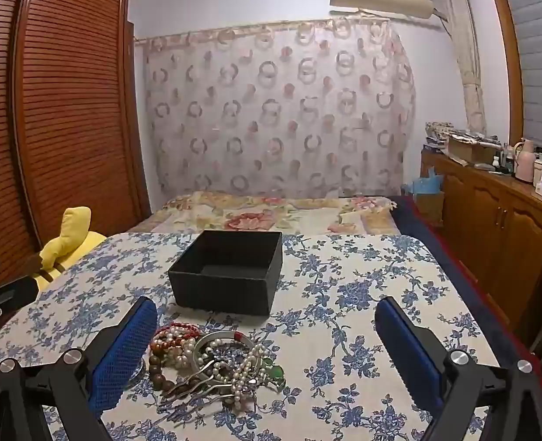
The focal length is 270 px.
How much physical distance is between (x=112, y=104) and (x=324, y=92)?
5.179 ft

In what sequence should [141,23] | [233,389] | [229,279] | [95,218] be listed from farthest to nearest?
[141,23] → [95,218] → [229,279] → [233,389]

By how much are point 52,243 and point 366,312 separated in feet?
2.50

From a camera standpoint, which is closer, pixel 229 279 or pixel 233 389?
pixel 233 389

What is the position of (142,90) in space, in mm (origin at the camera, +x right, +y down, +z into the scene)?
(-1163, -1190, 2045)

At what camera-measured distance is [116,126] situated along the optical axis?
1.19 m

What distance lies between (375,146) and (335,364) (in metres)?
2.13

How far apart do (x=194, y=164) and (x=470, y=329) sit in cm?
233.3

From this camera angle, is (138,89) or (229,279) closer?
(229,279)

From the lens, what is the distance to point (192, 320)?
0.31 metres

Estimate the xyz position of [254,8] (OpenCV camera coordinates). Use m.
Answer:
(-0.128, -1.797, 1.755)

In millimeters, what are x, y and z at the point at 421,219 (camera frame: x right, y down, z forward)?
(757, -8, 1209)

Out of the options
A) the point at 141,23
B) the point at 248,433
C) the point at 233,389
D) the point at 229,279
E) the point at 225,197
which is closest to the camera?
the point at 248,433

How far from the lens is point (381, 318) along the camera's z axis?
0.318 feet

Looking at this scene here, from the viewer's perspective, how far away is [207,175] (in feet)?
7.61

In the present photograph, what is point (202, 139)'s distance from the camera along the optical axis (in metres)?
2.20

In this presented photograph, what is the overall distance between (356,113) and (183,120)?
4.797ft

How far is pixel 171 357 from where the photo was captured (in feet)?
0.79

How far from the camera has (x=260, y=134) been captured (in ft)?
7.07

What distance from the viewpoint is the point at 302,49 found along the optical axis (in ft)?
6.12

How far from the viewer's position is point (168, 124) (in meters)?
2.17

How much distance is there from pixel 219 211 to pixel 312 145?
1.08 meters

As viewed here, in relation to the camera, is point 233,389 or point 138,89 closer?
point 233,389
